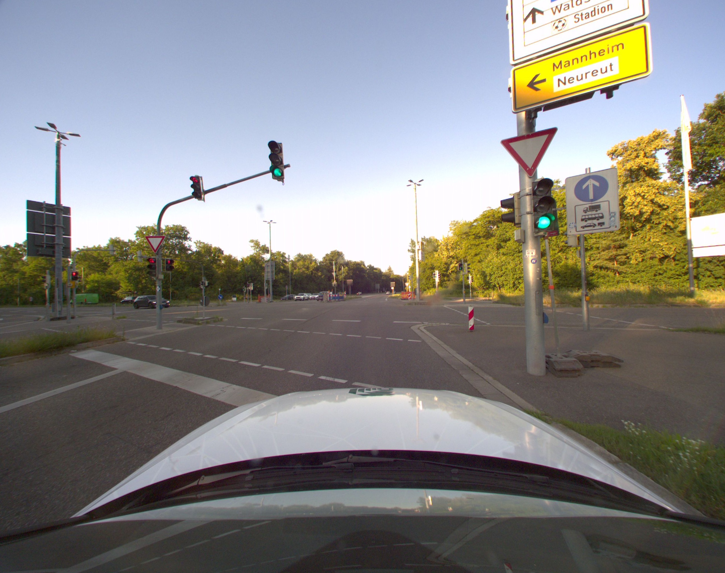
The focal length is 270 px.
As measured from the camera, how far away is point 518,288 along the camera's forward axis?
127 ft

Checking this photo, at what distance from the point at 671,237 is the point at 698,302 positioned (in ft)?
85.0

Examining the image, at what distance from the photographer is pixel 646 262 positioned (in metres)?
30.4

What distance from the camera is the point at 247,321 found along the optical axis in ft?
46.7

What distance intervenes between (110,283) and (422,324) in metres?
91.7

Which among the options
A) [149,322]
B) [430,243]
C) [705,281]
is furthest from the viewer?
[430,243]

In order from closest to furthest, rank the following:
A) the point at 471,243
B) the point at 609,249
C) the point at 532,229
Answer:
the point at 532,229 < the point at 609,249 < the point at 471,243

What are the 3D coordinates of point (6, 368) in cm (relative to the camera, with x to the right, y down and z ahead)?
(-767, 175, 576)

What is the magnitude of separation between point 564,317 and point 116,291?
94.6 meters

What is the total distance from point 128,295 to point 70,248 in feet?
204

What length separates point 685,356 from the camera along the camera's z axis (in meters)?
5.11

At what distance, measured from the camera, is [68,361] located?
6226 mm

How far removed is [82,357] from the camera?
6.56 meters

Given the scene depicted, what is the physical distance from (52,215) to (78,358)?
24.0 m

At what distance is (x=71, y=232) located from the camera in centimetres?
2202

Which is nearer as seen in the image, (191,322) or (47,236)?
(191,322)

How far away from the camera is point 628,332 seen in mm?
7729

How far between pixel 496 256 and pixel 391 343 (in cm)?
3783

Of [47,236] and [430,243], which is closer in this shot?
[47,236]

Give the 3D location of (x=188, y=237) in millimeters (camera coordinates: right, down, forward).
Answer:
(-45777, -11999, 69471)

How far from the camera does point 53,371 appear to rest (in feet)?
17.9

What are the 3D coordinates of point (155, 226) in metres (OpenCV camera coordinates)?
(-52.22, -14.29, 66.93)
